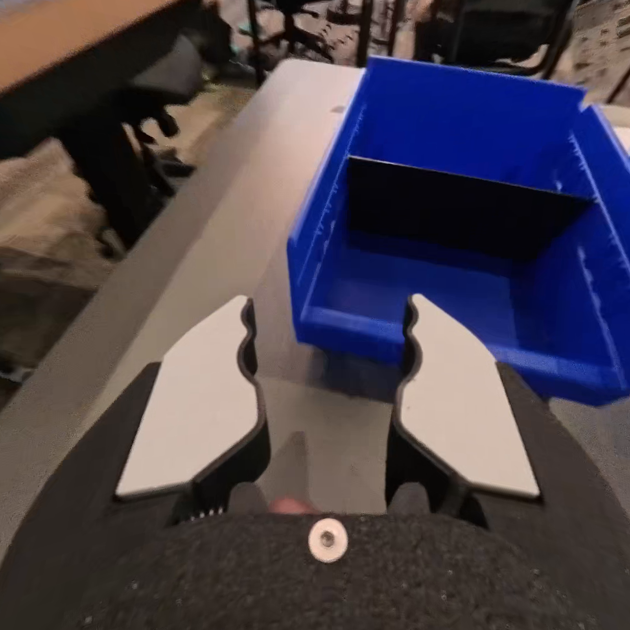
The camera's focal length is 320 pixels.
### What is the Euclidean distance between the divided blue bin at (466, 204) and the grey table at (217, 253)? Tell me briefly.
Around 226 mm, point to point.

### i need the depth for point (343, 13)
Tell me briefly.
Its depth is about 2265 mm.

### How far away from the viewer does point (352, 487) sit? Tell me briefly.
190 mm from the camera.

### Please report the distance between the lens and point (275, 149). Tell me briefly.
About 409 mm.

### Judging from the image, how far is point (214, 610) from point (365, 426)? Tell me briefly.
About 180 mm apart.

